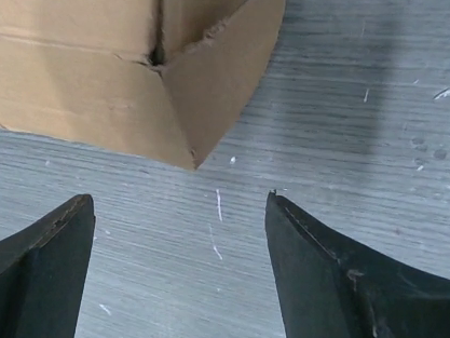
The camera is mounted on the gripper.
Prompt: Would you say the cardboard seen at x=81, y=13 is less than 3 centimeters from the gripper's fingertips? Write 1 for yes and 0 for no.
Response: 0

